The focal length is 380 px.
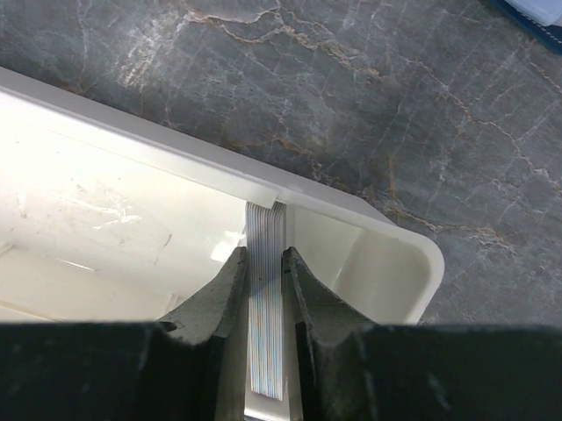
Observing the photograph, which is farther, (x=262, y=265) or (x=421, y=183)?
(x=421, y=183)

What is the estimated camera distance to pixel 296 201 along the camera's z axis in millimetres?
131

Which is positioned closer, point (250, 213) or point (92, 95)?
point (250, 213)

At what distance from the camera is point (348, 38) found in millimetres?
169

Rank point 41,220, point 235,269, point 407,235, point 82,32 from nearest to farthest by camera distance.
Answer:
point 235,269, point 407,235, point 82,32, point 41,220

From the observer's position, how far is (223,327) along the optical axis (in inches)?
2.87

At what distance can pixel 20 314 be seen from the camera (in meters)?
0.150

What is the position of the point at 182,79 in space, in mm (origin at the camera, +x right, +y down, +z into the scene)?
(-45, -60, 171)

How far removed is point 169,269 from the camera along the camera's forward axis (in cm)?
19.6

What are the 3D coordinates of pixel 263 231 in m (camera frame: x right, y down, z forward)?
(-0.006, 0.008, 0.139)

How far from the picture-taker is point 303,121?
18.0 centimetres

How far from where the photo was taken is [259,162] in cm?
17.2

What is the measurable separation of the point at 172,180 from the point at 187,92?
4.2cm

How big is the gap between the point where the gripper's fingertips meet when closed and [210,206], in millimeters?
51

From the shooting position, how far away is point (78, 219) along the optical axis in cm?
18.4

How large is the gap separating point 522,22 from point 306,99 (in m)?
0.098

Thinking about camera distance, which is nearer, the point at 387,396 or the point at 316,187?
the point at 387,396

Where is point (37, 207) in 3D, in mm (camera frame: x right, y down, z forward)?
(-119, -1, 181)

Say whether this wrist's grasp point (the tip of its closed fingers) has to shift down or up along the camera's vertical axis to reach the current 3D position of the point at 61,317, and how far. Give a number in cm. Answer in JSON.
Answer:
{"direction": "down", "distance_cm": 2.9}

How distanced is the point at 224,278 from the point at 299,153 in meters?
0.093

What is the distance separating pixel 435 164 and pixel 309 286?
0.119 meters

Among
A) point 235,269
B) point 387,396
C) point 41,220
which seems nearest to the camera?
point 387,396

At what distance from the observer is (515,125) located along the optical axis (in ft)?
0.609

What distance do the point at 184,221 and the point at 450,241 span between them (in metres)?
0.140

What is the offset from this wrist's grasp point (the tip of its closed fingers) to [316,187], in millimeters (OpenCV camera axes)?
(21, -27, 18)

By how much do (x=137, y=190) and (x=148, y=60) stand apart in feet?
0.197

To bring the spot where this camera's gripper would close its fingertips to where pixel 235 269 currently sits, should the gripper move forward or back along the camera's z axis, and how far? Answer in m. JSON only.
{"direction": "back", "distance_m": 0.035}
